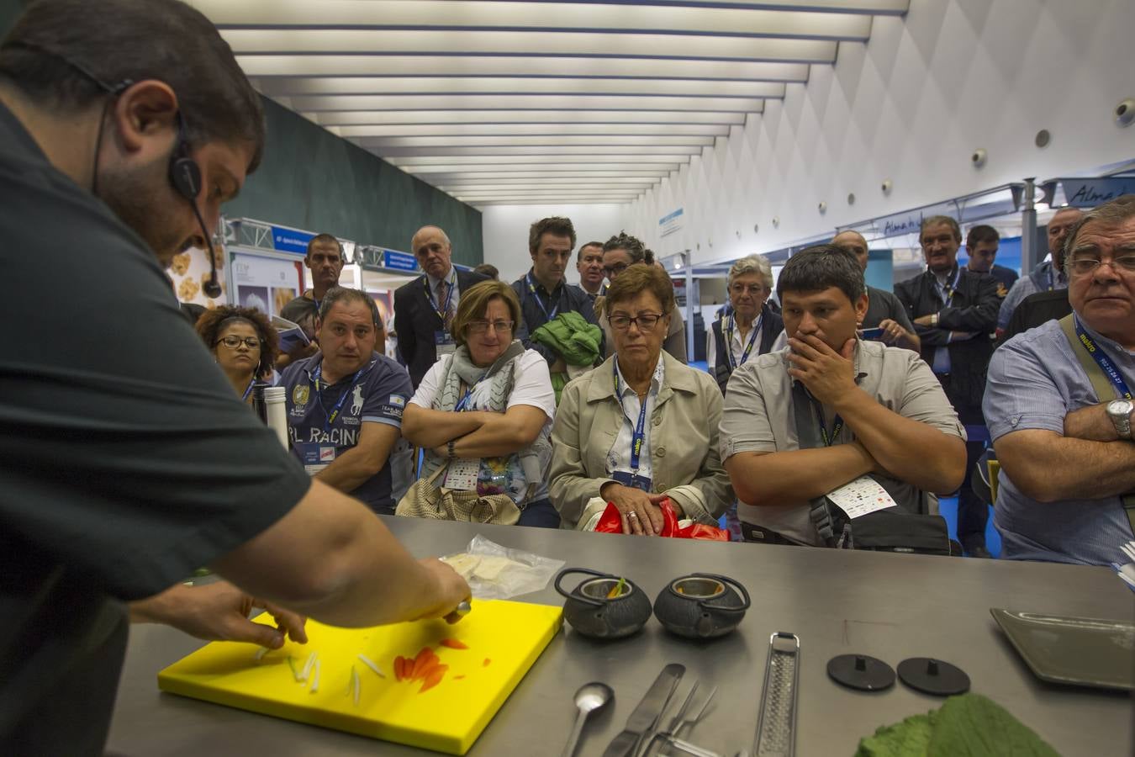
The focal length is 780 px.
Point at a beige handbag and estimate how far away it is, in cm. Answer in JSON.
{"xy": [456, 503], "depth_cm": 220.0}
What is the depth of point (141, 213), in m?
0.792
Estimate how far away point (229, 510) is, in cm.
67.7
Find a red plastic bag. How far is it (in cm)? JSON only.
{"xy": [667, 525], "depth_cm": 172.2}
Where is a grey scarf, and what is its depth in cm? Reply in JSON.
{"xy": [495, 403], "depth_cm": 236.9}
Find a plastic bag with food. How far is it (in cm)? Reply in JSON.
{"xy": [502, 569], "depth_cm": 129.2}
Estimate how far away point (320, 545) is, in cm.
73.0
